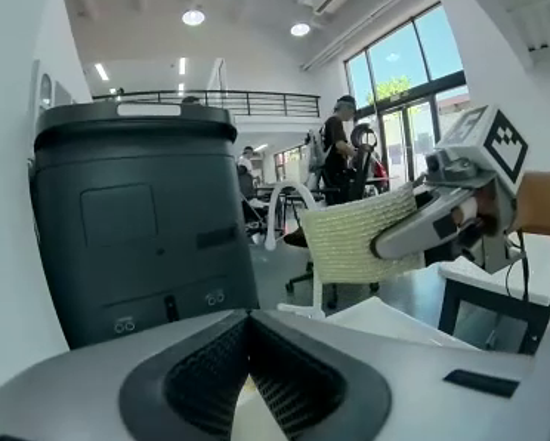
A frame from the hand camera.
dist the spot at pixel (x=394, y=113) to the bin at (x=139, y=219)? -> 21 feet
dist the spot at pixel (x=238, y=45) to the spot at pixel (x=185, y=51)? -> 5 feet
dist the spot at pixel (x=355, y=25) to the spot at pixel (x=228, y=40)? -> 11 feet
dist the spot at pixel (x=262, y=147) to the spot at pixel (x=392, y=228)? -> 22 feet
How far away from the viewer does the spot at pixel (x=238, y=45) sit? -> 17 feet
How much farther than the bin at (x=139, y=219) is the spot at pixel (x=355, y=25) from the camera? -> 13 feet
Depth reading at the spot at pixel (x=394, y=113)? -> 17 feet
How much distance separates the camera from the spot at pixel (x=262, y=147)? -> 22 feet
